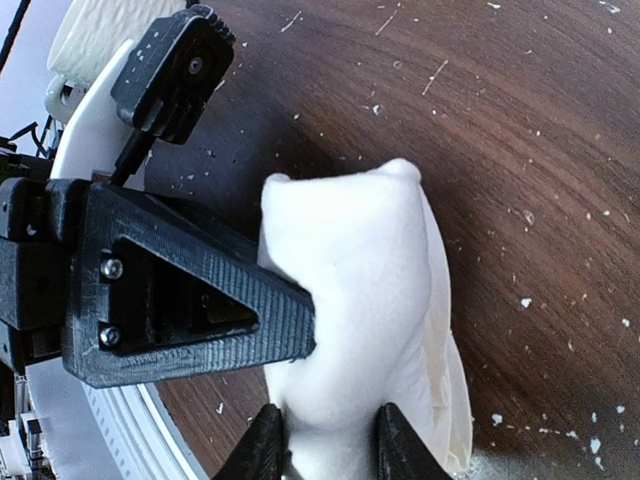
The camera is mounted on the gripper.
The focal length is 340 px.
Operator: the spot at pixel (228,210) or the spot at pixel (561,365) nearer to camera
Robot: the spot at pixel (561,365)
Operator: How far away does the spot at pixel (230,430) sit from the point where this was shot in cm? Roughly is fine.
Robot: 16 cm
Operator: What's the z-distance of the spot at pixel (292,318) from the camera in cm? Roughly is fine.
Robot: 8 cm
Operator: At what distance from the camera does the spot at pixel (148,322) appear in cm? Roughly is fine.
Robot: 10 cm
